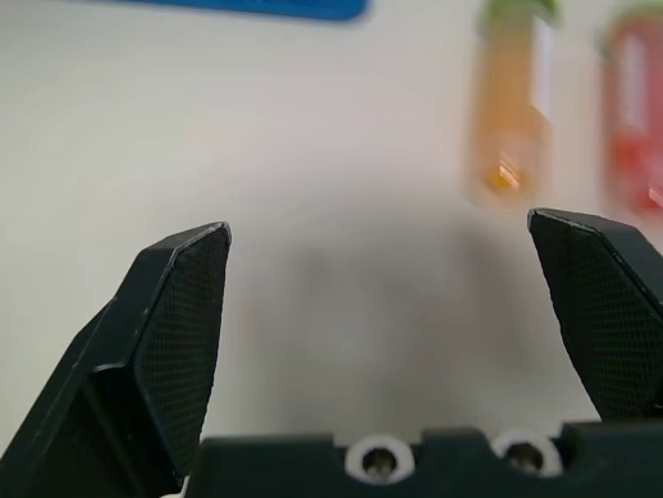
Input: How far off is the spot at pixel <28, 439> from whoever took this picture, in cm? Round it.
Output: Depth: 6cm.
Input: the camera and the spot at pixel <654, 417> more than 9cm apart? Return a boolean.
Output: false
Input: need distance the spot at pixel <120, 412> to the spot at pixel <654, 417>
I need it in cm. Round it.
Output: Somewhere around 7cm.
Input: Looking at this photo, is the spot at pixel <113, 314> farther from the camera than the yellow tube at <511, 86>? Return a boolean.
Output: false
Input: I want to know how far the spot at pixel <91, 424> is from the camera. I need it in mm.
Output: Estimated at 60mm.
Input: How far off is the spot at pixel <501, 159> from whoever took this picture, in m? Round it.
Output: Looks like 0.18m.
